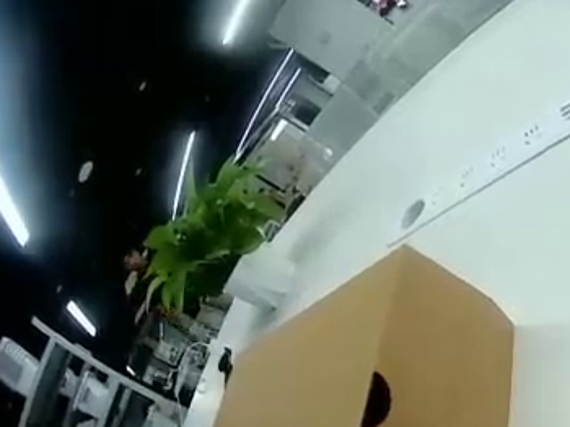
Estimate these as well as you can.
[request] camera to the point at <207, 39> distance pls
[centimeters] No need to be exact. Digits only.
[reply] 387
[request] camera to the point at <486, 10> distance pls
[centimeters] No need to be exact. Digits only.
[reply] 65
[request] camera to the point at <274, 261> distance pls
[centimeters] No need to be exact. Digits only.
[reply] 76
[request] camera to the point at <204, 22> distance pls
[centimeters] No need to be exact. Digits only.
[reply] 356
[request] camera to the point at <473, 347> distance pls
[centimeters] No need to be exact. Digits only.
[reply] 13
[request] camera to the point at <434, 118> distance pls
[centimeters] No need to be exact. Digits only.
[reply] 53
